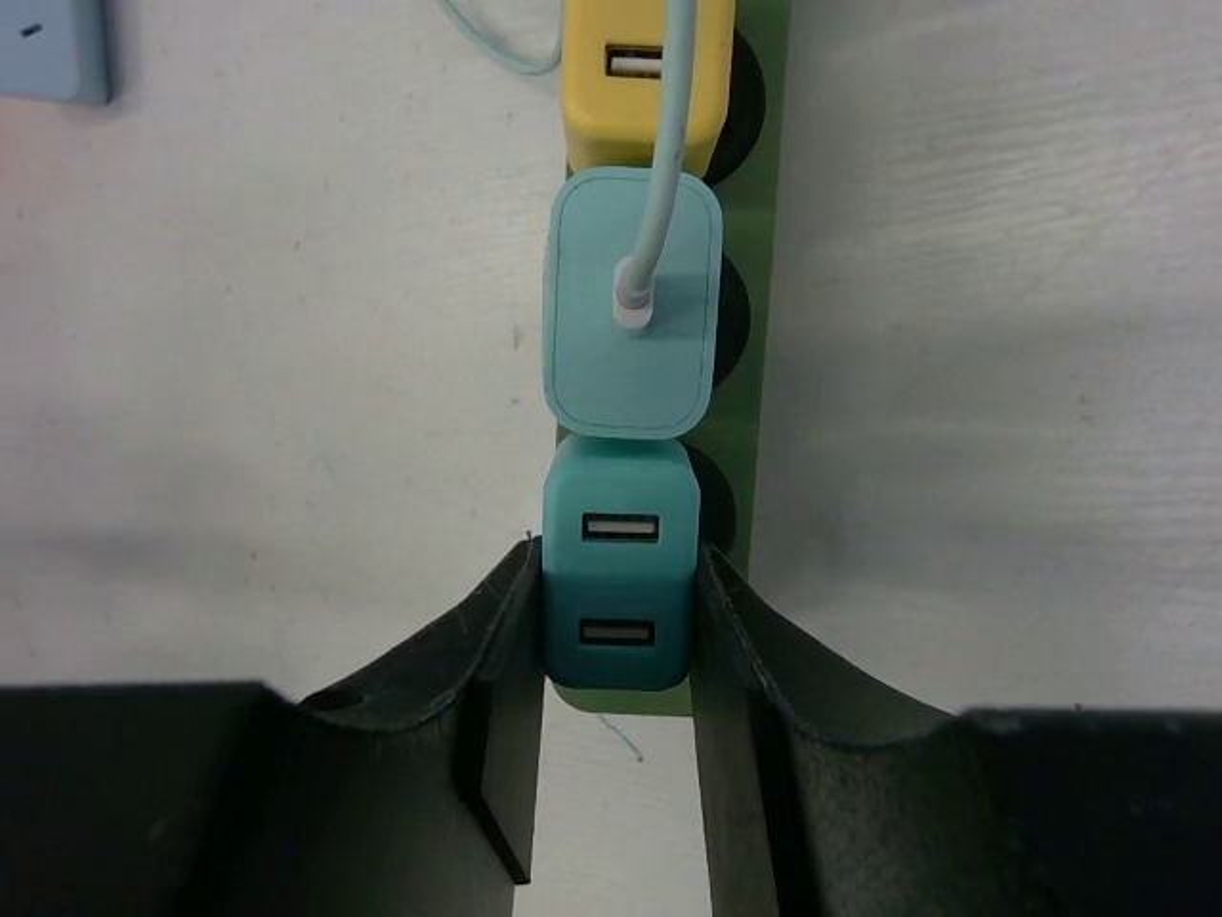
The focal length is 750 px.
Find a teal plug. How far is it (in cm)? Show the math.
Pixel: (621, 497)
Edges: (543, 560), (693, 567)
Span in the image = √((693 - 543)² + (567 - 560)²) = 150 px
Real span ≈ 2.6 cm
Depth = focal length × real span / span in the image = 750 × 2.6 / 150 = 13.0 cm
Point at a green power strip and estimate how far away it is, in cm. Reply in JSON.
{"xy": [728, 434], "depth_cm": 16.1}
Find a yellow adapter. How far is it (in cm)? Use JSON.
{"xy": [613, 37], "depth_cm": 11.4}
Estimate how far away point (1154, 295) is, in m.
0.160
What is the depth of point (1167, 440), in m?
0.164
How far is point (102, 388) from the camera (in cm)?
34.8
